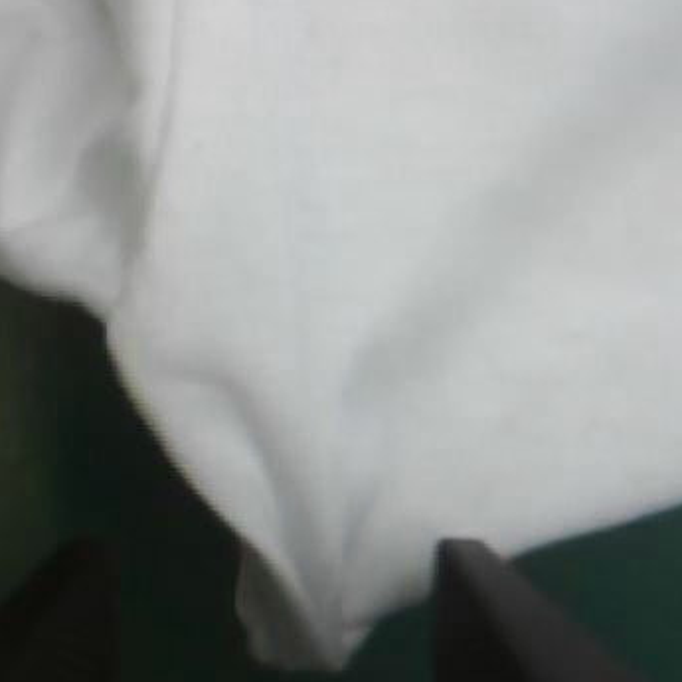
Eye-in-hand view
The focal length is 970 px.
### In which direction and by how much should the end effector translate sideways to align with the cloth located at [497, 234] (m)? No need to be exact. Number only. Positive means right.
+0.03

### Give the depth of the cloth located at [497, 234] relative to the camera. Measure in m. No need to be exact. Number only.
0.14

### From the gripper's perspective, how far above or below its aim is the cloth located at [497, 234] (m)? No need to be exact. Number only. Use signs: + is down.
-0.04

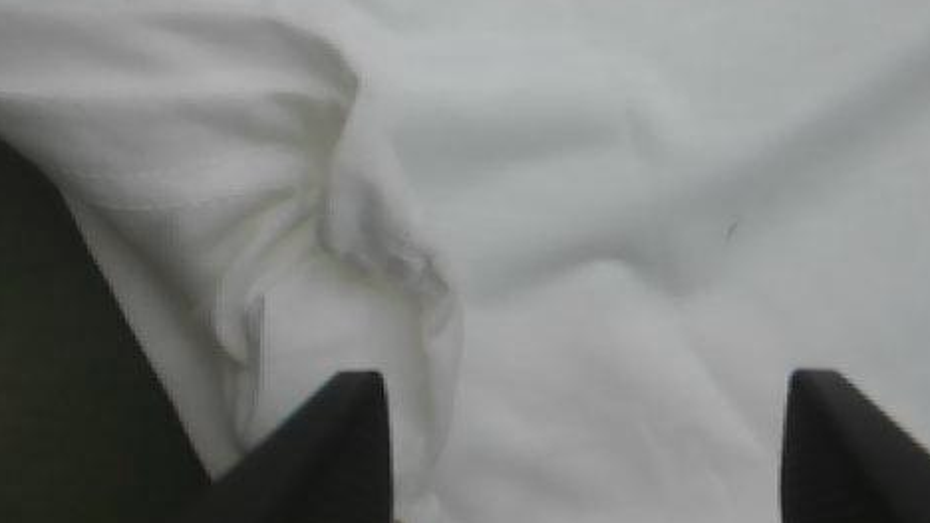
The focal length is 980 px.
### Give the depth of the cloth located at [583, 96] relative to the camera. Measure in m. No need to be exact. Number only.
0.21

